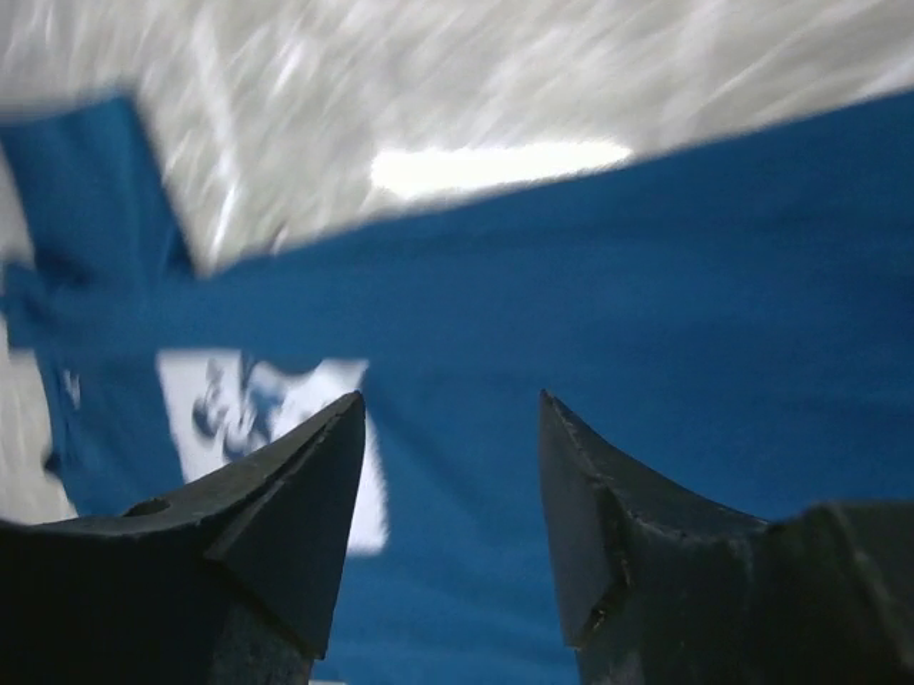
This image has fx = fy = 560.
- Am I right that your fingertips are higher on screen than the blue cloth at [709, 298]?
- No
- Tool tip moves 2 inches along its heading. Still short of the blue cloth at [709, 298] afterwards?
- Yes
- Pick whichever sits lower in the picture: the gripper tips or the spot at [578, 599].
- The spot at [578, 599]
